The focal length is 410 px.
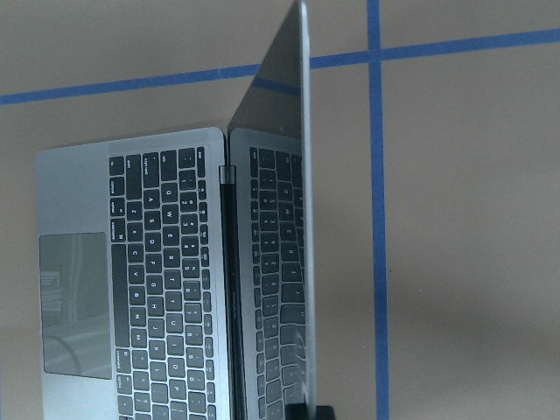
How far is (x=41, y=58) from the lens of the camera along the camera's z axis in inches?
16.29

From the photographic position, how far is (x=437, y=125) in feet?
1.049

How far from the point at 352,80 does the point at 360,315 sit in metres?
0.194

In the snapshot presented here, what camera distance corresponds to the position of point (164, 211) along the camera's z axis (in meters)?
0.364

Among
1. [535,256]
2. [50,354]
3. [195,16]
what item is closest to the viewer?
[535,256]

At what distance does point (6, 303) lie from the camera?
0.419 metres

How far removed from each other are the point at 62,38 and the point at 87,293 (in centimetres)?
25.6

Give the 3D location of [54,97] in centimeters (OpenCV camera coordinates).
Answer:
(-22.7, -11.5, 40.8)

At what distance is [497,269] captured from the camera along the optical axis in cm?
30.8

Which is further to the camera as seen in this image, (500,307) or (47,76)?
(47,76)

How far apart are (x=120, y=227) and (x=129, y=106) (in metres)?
0.115

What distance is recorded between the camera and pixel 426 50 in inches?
12.69

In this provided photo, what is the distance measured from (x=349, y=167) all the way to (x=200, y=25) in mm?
190

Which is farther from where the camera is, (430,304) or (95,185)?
(95,185)

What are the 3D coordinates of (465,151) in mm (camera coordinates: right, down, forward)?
(144, -46, 314)

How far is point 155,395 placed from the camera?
0.362 m

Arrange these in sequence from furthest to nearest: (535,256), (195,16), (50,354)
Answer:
1. (50,354)
2. (195,16)
3. (535,256)

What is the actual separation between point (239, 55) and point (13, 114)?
0.252 m

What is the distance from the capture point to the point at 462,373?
313 millimetres

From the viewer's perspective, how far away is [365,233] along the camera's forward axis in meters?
0.332

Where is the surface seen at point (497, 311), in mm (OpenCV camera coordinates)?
(165, 76, 307)

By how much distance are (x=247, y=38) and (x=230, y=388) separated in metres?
0.304

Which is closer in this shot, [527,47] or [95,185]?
[527,47]
